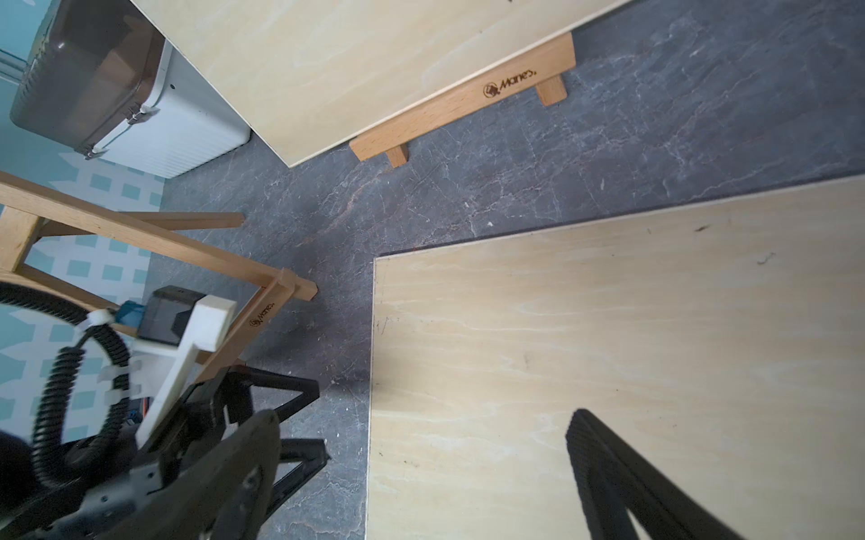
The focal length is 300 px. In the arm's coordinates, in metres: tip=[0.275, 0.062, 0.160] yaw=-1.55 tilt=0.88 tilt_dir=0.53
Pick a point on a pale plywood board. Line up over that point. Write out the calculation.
Pale plywood board: at (683, 321)
Going straight down, the gripper lands at: (534, 390)
Gap right in the image ≈ 0.094 m
Gap up in the image ≈ 0.042 m
Image right, in the arm's axes = (cos(yaw), sin(yaw)) = (cos(-1.55), sin(-1.55)) = (0.021, -1.000)
Image up, in the arm's axes = (-sin(yaw), cos(yaw)) = (1.000, 0.021)
Move = gap right · image right + gap up · image up = 0.094 · (0.021, -1.000) + 0.042 · (1.000, 0.021) = (0.044, -0.093) m
New position = tip + move = (0.275, 0.062) + (0.044, -0.093) = (0.319, -0.031) m
Length of the move = √(0.044² + (-0.093)²) = 0.103 m
Already lined up (within 0.02 m)? 0.103 ≥ 0.02, so no
